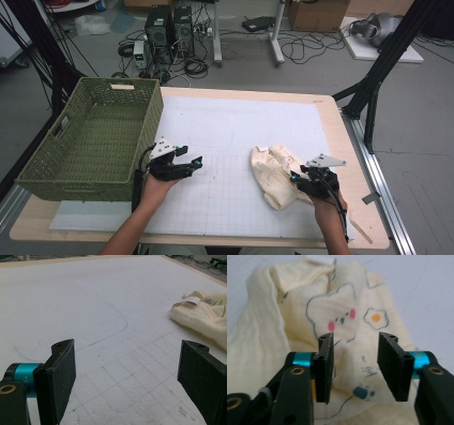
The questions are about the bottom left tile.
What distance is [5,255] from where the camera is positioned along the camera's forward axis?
1.817 m

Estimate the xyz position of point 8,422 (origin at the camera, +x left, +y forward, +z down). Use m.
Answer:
(0.029, 0.048, 0.023)

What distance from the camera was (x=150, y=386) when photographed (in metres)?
0.175

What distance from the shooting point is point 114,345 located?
8.24 inches

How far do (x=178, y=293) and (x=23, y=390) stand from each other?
0.355 metres

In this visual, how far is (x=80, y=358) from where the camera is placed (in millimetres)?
185

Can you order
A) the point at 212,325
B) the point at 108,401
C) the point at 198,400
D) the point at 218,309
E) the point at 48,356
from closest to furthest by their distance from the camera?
the point at 198,400, the point at 108,401, the point at 48,356, the point at 212,325, the point at 218,309

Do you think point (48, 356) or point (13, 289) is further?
point (13, 289)

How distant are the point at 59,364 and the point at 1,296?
0.735ft

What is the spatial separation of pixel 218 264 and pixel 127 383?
12.224ft

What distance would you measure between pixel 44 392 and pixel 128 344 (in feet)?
0.512

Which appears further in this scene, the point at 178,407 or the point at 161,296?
the point at 161,296

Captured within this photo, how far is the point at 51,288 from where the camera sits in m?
0.284

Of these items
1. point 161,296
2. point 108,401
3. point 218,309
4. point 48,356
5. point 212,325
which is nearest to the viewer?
point 108,401

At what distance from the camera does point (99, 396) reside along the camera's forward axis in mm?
157

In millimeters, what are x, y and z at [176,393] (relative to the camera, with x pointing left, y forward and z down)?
(-60, 175, 52)

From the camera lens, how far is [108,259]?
43.4 centimetres

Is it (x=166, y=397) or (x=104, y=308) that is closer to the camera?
(x=166, y=397)

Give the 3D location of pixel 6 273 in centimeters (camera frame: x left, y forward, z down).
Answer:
(17.7, 29.5, -11.1)

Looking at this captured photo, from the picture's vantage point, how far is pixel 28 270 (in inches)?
12.50

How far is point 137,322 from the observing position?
10.05 inches

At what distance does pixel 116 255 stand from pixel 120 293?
9.64 inches

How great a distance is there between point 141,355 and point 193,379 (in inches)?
4.56
